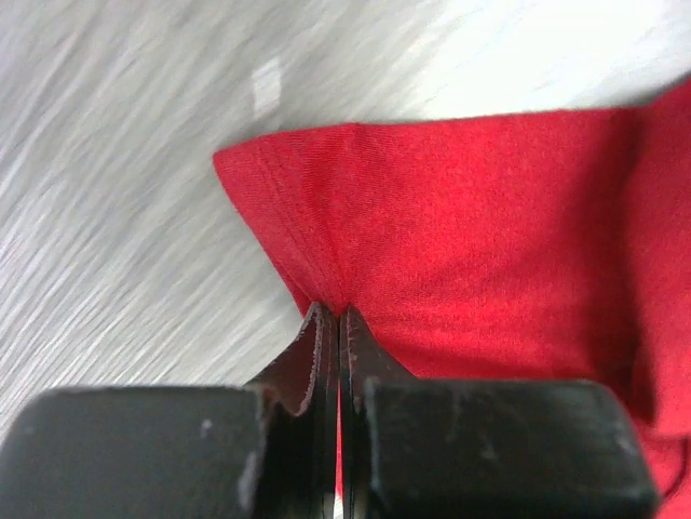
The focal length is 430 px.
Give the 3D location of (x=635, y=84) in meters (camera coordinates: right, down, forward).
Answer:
(0.080, -0.049, 0.116)

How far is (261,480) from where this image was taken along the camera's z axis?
0.110 ft

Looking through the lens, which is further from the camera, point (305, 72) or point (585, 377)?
point (585, 377)

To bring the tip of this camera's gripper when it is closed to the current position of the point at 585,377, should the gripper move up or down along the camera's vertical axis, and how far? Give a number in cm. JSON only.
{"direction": "down", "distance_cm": 2.3}

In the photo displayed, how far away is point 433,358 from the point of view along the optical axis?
0.494ft

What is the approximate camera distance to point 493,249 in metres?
0.14

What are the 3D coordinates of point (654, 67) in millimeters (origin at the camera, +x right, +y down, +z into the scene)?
(84, -53, 114)

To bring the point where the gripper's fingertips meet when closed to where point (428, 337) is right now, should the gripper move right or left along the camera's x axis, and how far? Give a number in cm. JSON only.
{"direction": "right", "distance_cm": 3.2}

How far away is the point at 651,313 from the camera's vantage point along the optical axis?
129 mm

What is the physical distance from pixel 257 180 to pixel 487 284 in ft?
0.27

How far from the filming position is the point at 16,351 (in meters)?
0.17

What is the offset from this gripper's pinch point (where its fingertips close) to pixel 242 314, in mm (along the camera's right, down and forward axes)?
(-34, 1, 5)

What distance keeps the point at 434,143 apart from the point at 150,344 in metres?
0.13

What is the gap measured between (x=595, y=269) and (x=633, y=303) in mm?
16

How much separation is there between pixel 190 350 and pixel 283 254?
59 millimetres

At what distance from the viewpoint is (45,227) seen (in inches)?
5.72

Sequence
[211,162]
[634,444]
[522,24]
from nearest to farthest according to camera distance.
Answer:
[634,444], [522,24], [211,162]

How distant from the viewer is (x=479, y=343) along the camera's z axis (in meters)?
0.15

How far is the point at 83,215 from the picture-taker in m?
0.14

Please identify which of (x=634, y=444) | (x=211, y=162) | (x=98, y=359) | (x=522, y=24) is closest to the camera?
(x=634, y=444)

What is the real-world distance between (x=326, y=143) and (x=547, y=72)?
6.5 cm

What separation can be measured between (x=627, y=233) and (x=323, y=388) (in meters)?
0.11

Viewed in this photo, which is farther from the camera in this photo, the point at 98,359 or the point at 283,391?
the point at 98,359

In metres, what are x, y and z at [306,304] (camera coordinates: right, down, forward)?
(-0.014, 0.015, 0.146)

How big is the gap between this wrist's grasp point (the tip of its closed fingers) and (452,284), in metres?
0.04

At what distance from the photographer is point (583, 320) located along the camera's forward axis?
142 millimetres

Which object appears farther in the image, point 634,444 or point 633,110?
point 633,110
